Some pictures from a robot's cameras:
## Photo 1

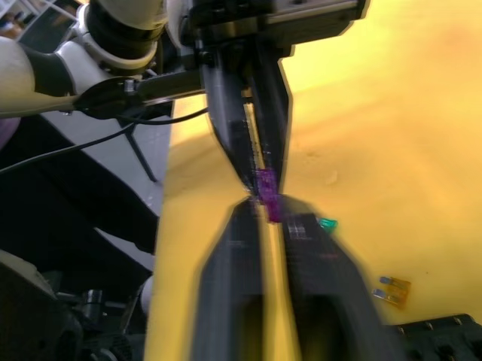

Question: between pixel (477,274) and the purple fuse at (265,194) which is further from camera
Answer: Pixel (477,274) is more distant.

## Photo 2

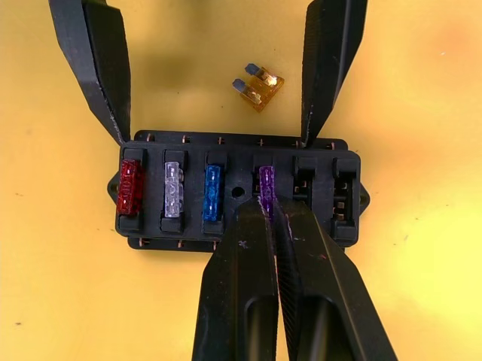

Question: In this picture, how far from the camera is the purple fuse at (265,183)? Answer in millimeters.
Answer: I'd say 107mm.

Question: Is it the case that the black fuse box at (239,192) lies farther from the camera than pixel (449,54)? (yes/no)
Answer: no

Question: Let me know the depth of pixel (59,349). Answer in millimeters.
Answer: The camera is 127mm from pixel (59,349).

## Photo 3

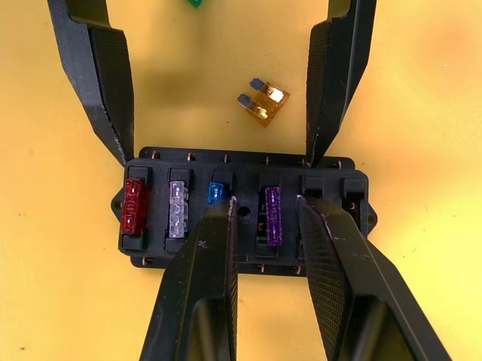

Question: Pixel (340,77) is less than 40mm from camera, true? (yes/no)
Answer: no

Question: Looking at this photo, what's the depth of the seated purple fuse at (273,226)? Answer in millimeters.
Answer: It's roughly 99mm from the lens.

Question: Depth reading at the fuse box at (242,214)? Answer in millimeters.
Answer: Maybe 108mm.

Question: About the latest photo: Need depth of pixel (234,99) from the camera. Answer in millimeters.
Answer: Depth: 137mm.

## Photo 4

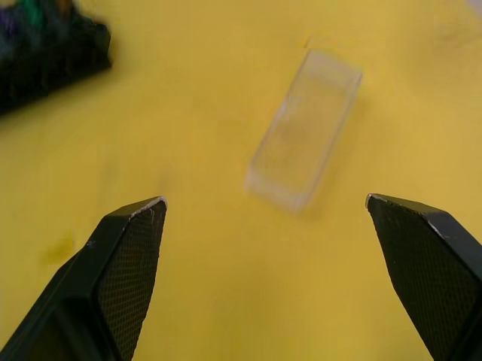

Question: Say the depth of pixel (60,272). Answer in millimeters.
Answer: It's 62mm away.

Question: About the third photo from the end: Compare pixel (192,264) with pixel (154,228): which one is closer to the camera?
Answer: The nearer one is pixel (154,228).

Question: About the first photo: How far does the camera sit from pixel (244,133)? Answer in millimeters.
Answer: It's about 109mm away.

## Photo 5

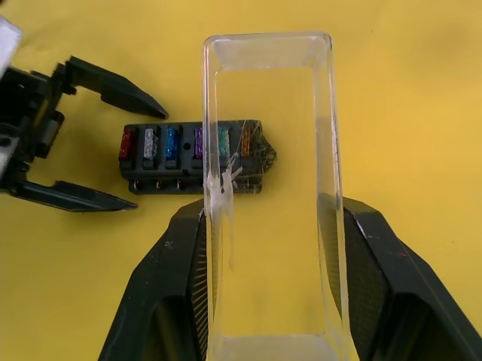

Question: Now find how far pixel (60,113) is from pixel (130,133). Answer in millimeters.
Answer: Straight line: 57mm.

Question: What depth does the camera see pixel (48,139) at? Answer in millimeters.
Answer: Somewhere near 197mm.

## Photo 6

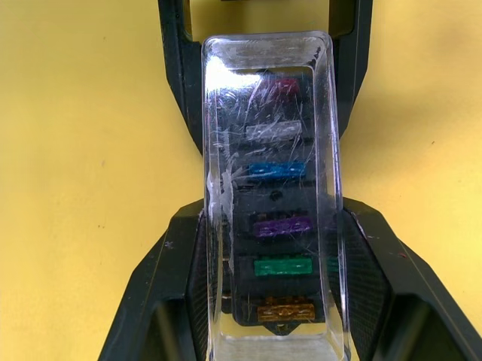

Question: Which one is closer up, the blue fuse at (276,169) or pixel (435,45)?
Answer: Should be the blue fuse at (276,169).

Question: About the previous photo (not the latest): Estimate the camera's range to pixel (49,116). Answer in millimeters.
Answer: 196mm, roughly.

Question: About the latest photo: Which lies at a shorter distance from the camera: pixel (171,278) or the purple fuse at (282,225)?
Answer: pixel (171,278)

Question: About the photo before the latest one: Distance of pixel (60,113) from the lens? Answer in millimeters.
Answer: Around 209mm.

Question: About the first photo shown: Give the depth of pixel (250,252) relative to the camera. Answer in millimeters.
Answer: About 67mm from the camera.

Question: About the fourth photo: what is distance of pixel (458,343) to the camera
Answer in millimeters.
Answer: About 62mm from the camera.

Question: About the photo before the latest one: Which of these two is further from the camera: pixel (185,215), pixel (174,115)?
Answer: Probably pixel (174,115).

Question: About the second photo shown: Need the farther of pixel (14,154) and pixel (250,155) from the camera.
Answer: Pixel (14,154) is further.

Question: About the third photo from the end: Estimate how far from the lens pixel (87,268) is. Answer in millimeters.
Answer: I'd say 60mm.

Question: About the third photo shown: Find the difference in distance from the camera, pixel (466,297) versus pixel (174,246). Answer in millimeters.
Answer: Just about 21mm.

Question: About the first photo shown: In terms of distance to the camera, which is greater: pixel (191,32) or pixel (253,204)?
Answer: Pixel (191,32) is further away.

